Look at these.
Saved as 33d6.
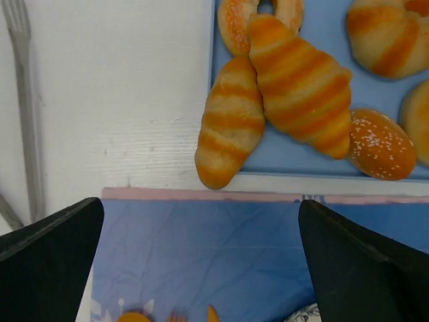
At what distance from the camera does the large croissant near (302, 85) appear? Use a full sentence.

The distance between the lens and the large croissant near (302, 85) is 11.3 inches.

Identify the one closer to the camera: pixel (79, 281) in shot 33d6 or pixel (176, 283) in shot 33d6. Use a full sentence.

Between pixel (79, 281) in shot 33d6 and pixel (176, 283) in shot 33d6, the one closer to the camera is pixel (79, 281) in shot 33d6.

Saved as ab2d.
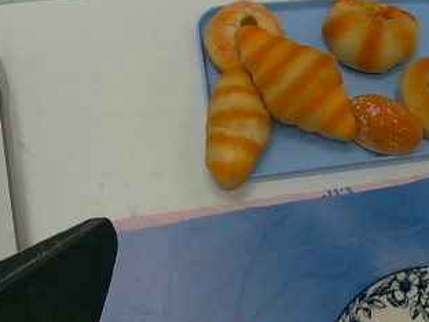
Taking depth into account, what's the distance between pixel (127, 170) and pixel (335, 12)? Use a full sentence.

The actual distance between pixel (127, 170) and pixel (335, 12) is close to 11.1 inches.

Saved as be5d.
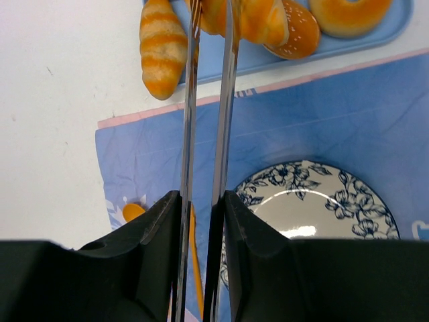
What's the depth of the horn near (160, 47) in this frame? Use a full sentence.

The image puts the horn near (160, 47) at a depth of 12.2 inches.

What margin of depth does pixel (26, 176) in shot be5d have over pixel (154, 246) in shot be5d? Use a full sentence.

Pixel (26, 176) in shot be5d sits deeper in the scene than pixel (154, 246) in shot be5d, by 14.2 inches.

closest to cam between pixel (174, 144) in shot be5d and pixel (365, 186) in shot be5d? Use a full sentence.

Checking pixel (174, 144) in shot be5d against pixel (365, 186) in shot be5d, the one with less depth is pixel (365, 186) in shot be5d.

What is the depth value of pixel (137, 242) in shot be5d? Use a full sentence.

The depth of pixel (137, 242) in shot be5d is 3.0 inches.

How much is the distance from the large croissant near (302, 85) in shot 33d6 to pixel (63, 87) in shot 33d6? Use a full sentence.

distance from the large croissant near (302, 85) in shot 33d6 to pixel (63, 87) in shot 33d6 is roughly 9.9 inches

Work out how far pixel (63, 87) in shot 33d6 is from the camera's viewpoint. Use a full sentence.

The depth of pixel (63, 87) in shot 33d6 is 14.2 inches.

